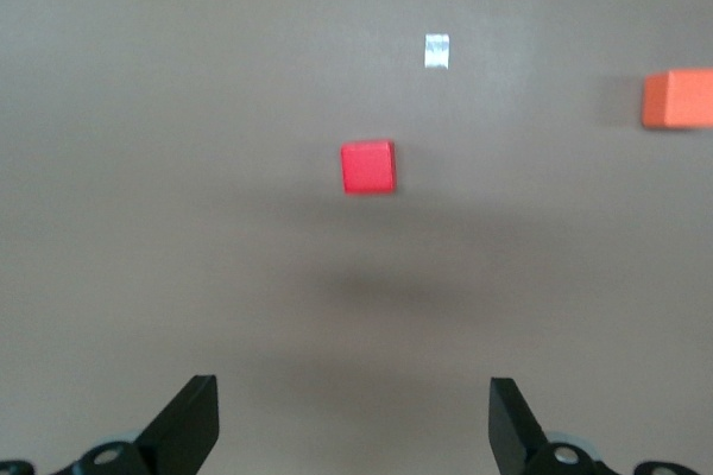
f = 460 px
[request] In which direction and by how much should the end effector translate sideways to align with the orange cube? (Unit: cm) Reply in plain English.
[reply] About 28.0 centimeters right.
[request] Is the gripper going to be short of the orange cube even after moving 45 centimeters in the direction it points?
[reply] Nope.
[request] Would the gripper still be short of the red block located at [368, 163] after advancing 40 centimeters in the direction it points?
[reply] Nope.
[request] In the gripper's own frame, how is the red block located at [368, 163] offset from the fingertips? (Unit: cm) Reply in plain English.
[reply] It's 0.5 centimeters left, 8.5 centimeters up and 29.5 centimeters forward.
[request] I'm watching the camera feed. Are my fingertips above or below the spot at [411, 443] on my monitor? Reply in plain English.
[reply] In the image, the fingertips are above the spot at [411, 443].
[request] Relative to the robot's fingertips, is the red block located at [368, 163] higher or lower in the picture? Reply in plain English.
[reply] In the picture, the red block located at [368, 163] appears higher than the robot's fingertips.
